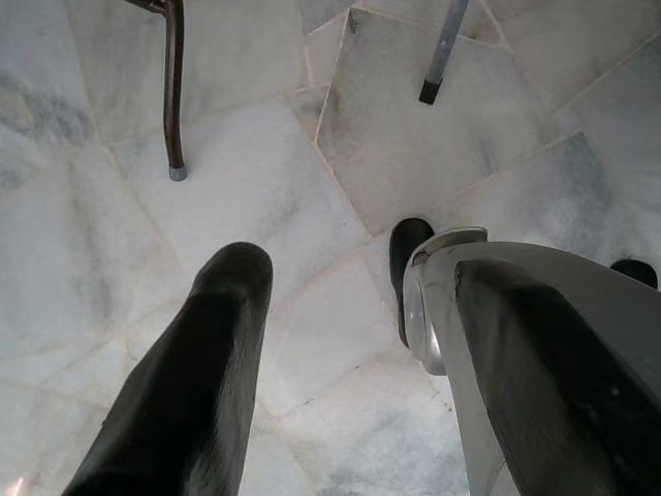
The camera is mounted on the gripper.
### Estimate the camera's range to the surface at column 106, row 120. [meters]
roughly 0.653m

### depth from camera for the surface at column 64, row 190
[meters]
roughly 0.672m

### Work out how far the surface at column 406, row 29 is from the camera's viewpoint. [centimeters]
roughly 59.8cm

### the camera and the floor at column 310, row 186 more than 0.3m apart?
yes

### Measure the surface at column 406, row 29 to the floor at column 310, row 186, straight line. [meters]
roughly 0.264m

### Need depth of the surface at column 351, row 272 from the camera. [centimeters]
roughly 62.4cm

